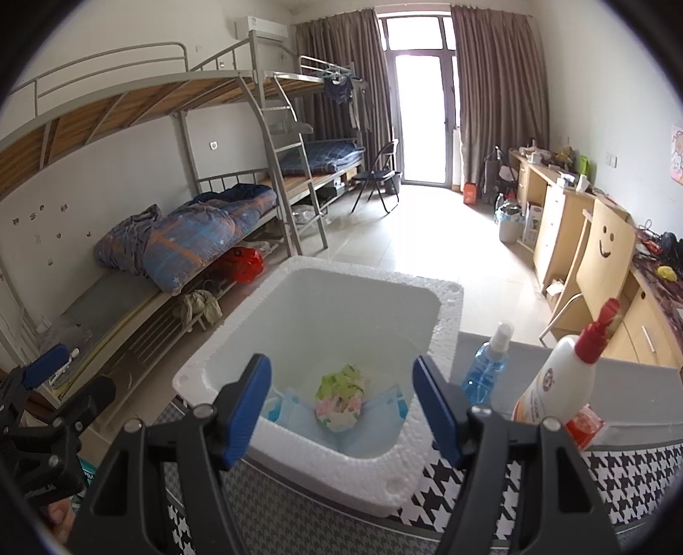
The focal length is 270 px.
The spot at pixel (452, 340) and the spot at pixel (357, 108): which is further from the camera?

the spot at pixel (357, 108)

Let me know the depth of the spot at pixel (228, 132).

2.35 meters

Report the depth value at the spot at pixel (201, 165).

2.17 meters

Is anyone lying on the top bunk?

No, the top bunk is empty.

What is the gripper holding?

The gripper doesn't appear to be holding anything.

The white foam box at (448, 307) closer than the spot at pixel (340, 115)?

yes

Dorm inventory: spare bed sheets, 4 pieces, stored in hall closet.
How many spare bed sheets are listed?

The inventory lists 4 pieces.

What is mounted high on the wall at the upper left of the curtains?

A white air conditioner.

